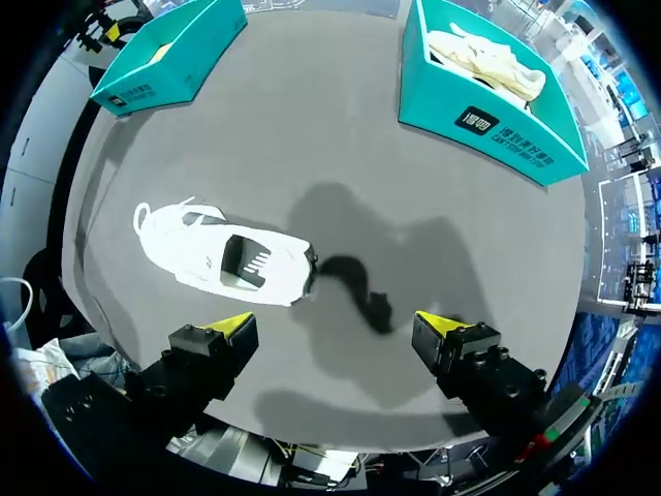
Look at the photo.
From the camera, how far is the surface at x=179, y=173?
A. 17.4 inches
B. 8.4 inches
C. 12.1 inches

C

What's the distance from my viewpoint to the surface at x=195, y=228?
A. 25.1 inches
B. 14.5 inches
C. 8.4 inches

C

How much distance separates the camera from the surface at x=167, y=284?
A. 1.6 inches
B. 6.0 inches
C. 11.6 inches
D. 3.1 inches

C

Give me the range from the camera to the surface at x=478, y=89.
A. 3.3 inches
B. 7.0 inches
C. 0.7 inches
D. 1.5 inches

B

